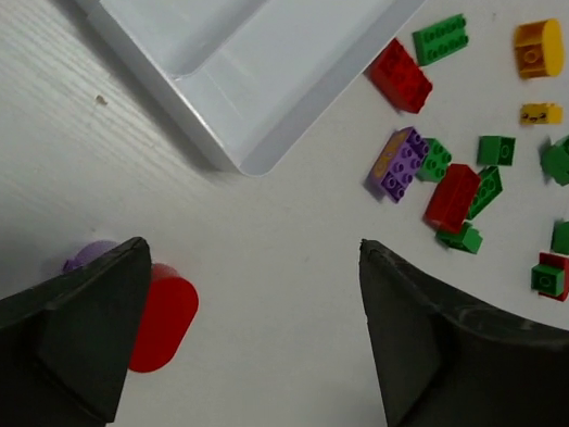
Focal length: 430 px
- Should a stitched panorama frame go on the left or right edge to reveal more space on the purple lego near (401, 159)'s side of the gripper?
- right
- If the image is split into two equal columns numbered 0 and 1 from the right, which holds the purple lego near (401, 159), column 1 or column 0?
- column 0
